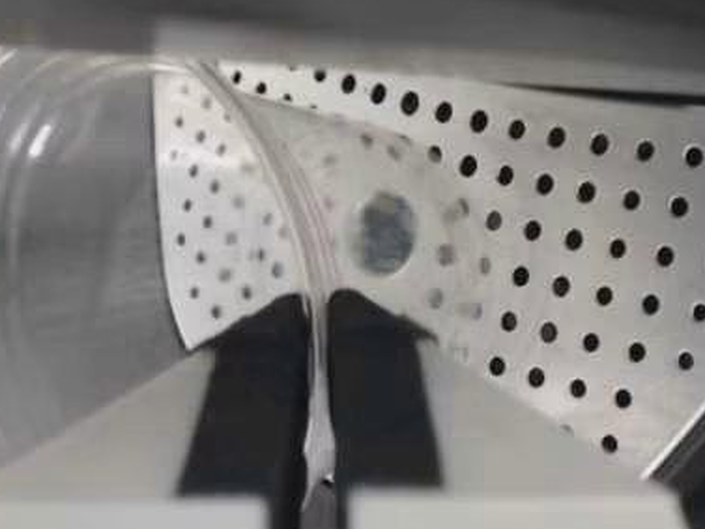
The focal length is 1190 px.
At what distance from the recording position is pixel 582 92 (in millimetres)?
214

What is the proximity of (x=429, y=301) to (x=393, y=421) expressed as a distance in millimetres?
151

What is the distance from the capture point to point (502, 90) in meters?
0.23

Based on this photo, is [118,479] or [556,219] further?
[556,219]

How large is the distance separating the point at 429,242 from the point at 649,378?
0.05 meters

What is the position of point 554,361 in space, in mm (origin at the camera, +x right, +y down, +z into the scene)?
(37, 18, 218)

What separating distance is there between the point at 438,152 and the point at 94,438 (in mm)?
167

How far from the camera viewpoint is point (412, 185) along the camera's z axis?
9.25 inches

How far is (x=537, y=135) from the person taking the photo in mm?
221

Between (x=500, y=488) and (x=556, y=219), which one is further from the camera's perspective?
(x=556, y=219)

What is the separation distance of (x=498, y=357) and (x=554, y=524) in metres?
0.16

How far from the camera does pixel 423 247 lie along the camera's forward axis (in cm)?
23.4

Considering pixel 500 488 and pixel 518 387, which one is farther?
pixel 518 387

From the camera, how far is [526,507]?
70mm

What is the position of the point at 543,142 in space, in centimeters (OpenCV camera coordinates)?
(3.5, -2.2, 22.0)

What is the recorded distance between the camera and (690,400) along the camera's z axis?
20.0cm

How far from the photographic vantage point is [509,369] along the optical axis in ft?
0.74

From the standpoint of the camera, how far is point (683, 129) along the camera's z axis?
201mm

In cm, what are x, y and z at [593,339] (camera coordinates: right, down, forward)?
(4.3, 1.3, 21.5)

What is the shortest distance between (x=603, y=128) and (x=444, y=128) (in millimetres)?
35

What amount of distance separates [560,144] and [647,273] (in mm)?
32
